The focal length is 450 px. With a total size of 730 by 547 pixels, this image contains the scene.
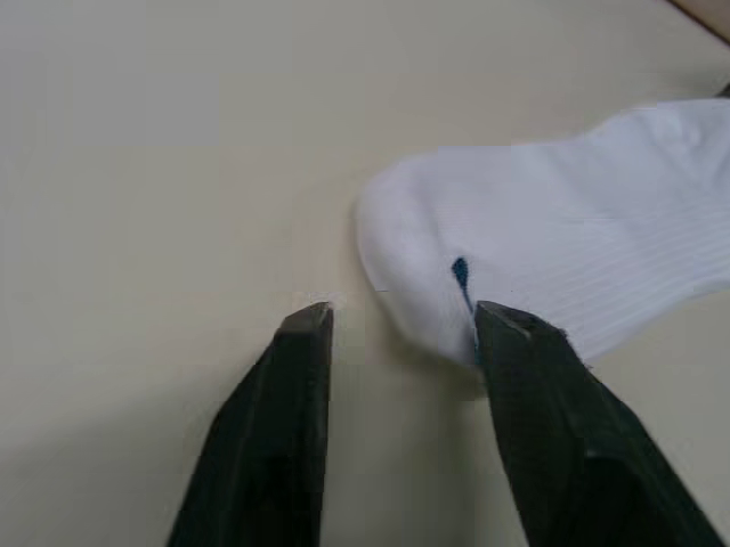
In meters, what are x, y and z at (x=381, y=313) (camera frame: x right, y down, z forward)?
(0.004, 0.011, 0.116)

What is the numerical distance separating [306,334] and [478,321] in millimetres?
34

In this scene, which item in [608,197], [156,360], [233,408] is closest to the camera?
[233,408]

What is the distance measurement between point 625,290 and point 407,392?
70mm

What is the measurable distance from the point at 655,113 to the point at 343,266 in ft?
0.509

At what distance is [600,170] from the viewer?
157mm

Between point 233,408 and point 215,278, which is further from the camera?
point 215,278

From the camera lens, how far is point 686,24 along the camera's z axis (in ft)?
1.123

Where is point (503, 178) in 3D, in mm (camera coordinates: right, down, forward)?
(40, -28, 135)

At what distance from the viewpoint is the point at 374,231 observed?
10.6 centimetres

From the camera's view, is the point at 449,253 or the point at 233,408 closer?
the point at 233,408

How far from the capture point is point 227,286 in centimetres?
11.3

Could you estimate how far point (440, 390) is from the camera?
0.106 metres

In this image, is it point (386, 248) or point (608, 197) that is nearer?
point (386, 248)

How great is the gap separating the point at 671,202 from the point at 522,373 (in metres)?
0.124

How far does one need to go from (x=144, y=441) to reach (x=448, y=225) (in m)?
0.084

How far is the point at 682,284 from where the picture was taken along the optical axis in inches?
5.37

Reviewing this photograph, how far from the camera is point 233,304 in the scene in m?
0.111

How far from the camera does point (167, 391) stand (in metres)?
0.098

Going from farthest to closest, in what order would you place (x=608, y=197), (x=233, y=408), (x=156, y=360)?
(x=608, y=197)
(x=156, y=360)
(x=233, y=408)

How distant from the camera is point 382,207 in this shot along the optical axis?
0.108 metres

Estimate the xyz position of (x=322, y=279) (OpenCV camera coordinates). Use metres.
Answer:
(-0.011, 0.002, 0.116)

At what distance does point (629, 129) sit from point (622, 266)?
7.9cm
